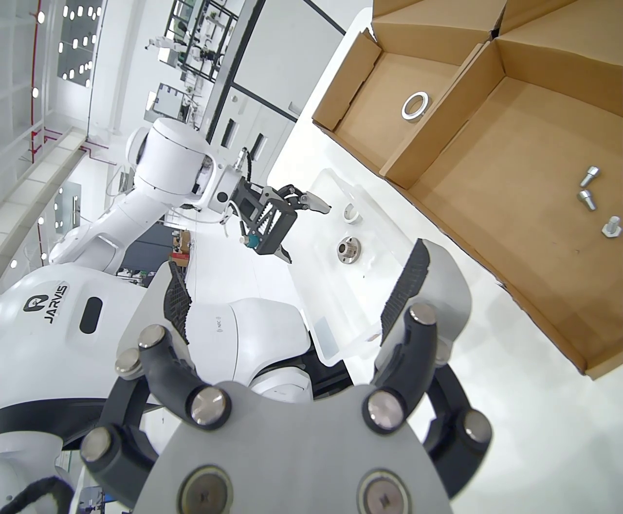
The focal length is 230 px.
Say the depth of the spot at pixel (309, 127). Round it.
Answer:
~28 inches
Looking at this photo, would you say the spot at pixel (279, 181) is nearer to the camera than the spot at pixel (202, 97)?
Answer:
yes
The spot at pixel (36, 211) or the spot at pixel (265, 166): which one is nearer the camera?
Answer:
the spot at pixel (265, 166)
